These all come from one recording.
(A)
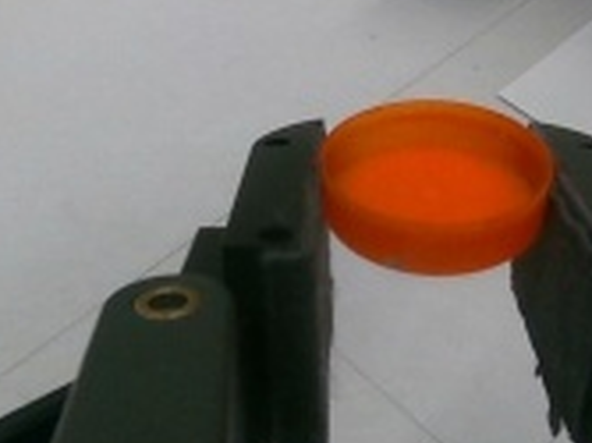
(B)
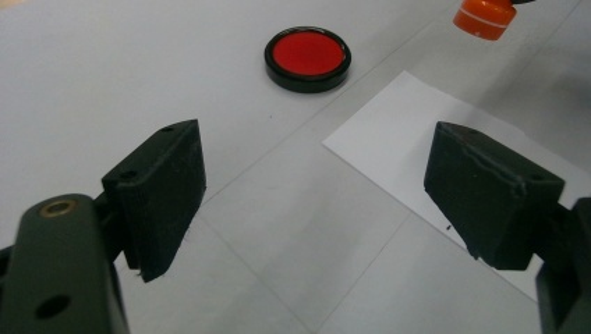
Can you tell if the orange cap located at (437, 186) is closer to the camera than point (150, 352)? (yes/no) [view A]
No.

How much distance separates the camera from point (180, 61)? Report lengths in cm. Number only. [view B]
24.8

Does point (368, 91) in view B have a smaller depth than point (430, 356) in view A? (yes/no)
No.

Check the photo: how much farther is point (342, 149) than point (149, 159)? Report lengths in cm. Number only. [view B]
12.8

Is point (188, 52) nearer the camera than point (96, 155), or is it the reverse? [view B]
point (96, 155)

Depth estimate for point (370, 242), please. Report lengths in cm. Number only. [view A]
9.7

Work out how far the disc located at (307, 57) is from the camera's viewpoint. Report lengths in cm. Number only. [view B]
23.7

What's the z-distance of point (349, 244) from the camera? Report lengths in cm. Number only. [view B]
16.9

